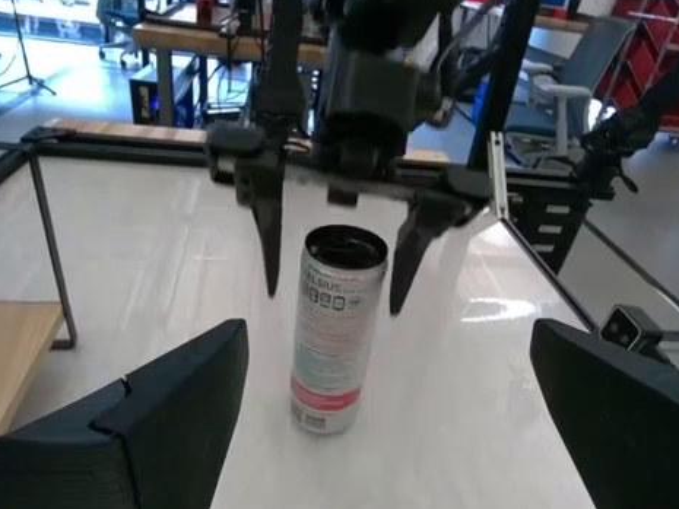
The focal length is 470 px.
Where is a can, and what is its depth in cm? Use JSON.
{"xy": [345, 255], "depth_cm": 29.4}
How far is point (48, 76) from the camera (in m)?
3.497
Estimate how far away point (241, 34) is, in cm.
185.4
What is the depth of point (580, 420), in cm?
8.8
